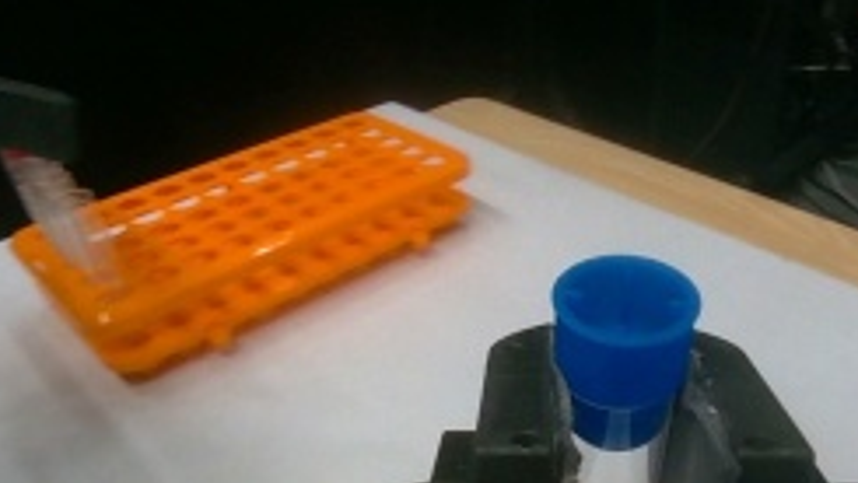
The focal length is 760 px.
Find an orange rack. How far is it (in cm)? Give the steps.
Pixel: (243, 232)
Edge pixels: (61, 311), (466, 163)
Size in the image = sqrt((466 - 61)^2 + (311 - 163)^2) = 431 px
Actual size ≈ 23.6 cm
Depth = focal length * actual size / size in the image = 760 * 23.6 / 431 = 41.6 cm
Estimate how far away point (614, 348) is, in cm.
7.3
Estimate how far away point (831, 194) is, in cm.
185.2
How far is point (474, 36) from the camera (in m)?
1.611
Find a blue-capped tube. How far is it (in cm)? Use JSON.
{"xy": [625, 302], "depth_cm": 7.7}
